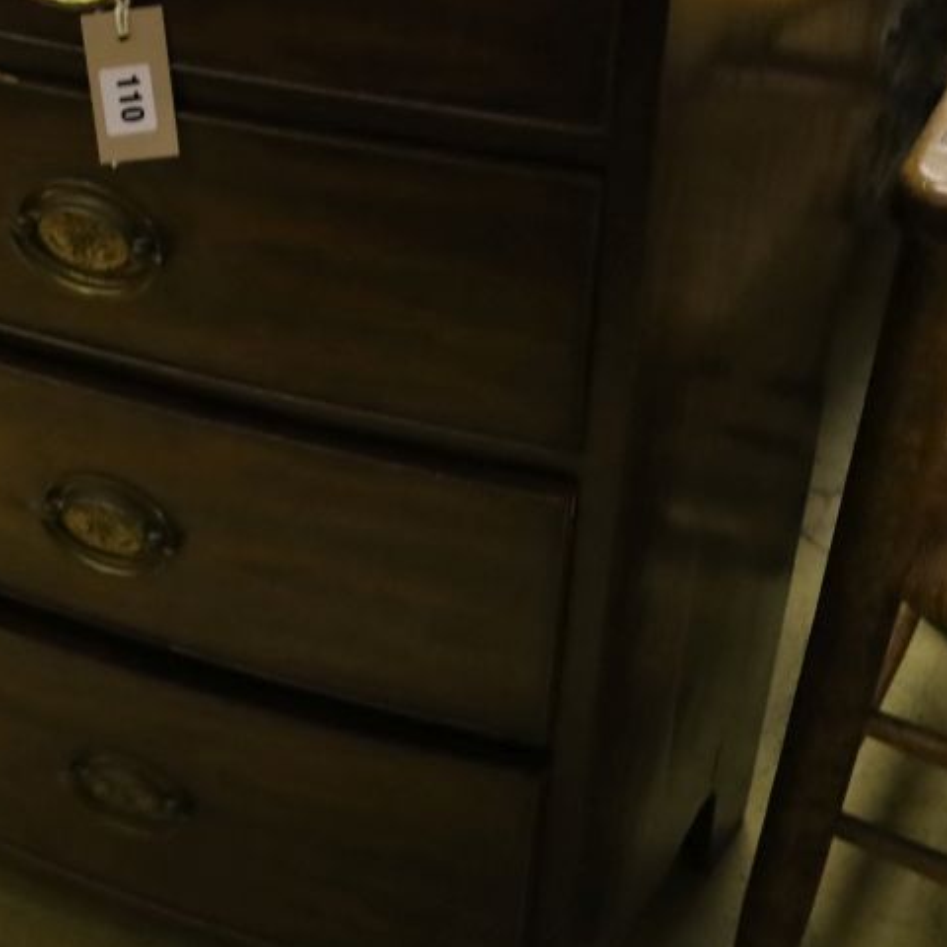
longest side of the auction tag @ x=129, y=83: 0.08 metres
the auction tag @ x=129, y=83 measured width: 0.04 metres
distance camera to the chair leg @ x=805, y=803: 1.92 metres
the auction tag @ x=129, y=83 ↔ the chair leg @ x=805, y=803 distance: 0.72 metres
